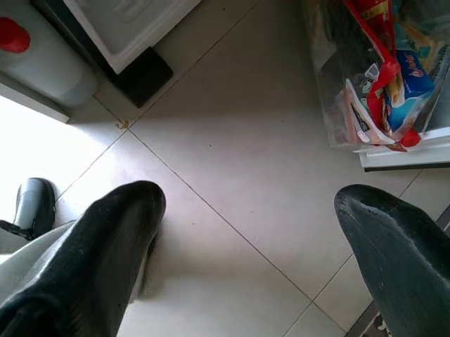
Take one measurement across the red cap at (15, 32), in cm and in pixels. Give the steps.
True span ≈ 3.9 cm
Endpoints: (15, 22), (15, 52)
Span in pixels = 52 − 22 = 30 px
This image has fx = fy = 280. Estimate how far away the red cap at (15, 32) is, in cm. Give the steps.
Depth = focal length × true span ÷ span in pixels = 280 × 3.9 ÷ 30 = 36.4 cm
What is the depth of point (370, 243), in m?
0.081
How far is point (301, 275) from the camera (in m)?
0.651
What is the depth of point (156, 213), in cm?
9.4
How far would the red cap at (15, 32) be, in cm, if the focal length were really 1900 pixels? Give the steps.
Depth = focal length × true span ÷ span in pixels = 1900 × 3.9 ÷ 30 = 247.0 cm
